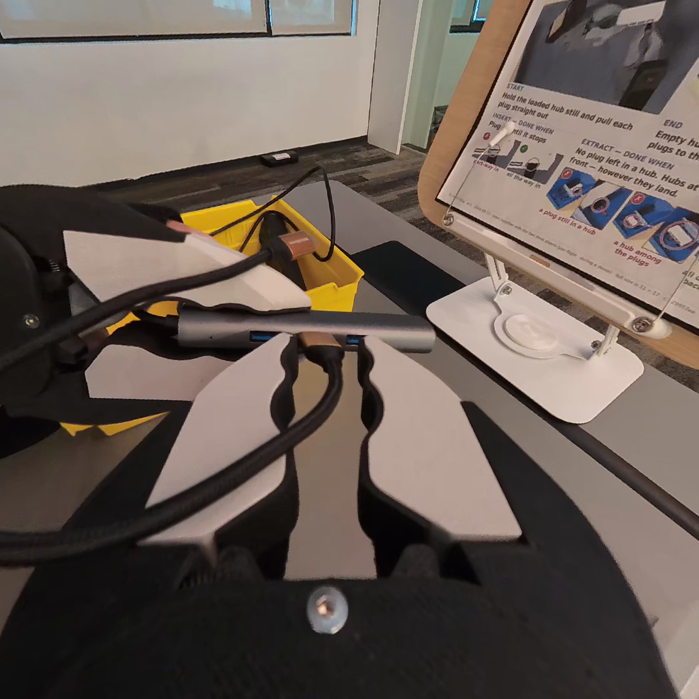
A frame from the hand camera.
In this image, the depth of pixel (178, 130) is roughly 240.3 cm.
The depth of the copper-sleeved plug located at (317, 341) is 13.8 cm.
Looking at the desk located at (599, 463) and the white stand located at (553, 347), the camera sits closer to the desk.
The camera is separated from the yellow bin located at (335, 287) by 35.5 cm.
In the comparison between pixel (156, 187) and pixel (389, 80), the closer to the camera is pixel (156, 187).
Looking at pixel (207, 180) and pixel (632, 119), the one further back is pixel (207, 180).
